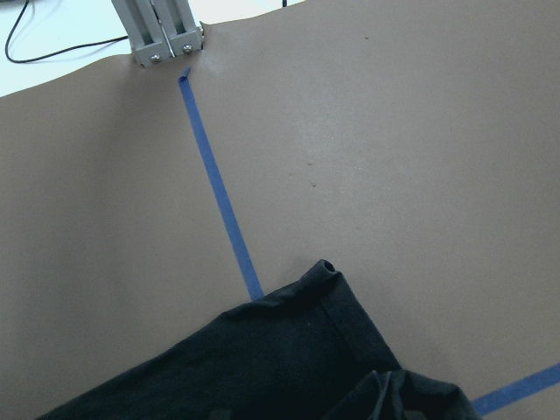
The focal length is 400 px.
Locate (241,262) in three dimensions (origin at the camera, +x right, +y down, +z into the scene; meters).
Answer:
(-0.031, 0.041, 0.308)

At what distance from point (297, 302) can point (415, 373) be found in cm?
8.9

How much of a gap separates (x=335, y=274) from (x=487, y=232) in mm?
120

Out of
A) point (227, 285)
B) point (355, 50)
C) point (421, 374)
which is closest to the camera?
point (421, 374)

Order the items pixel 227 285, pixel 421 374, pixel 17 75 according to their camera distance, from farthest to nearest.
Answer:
pixel 17 75
pixel 227 285
pixel 421 374

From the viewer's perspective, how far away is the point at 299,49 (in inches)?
15.81

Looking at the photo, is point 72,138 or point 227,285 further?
point 72,138

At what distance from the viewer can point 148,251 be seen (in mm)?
318

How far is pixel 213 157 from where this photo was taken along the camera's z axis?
352 millimetres

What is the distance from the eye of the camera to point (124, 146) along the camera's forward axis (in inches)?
14.38

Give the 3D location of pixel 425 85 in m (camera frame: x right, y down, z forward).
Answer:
(0.132, -0.113, 0.369)

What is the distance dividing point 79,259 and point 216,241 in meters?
0.110

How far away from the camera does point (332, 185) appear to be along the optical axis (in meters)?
0.331

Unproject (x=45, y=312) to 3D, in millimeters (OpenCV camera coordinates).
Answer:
(-177, 78, 303)

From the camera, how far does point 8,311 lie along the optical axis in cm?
30.5

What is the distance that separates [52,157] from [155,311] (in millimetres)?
181

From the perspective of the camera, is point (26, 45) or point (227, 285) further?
point (26, 45)

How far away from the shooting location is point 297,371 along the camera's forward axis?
0.881 feet

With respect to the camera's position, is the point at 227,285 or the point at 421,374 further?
the point at 227,285

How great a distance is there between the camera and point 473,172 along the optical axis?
0.326 metres

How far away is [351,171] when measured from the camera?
0.336 metres

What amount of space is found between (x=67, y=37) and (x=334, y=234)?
539mm

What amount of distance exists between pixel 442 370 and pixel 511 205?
0.455 feet
